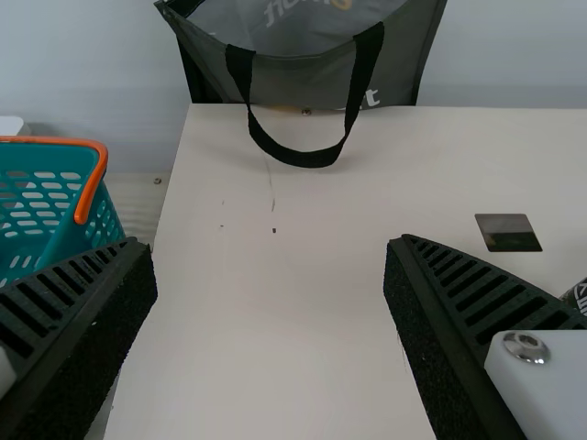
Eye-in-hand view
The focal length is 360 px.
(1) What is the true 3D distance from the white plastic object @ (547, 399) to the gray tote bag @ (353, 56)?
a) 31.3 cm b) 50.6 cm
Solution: a) 31.3 cm
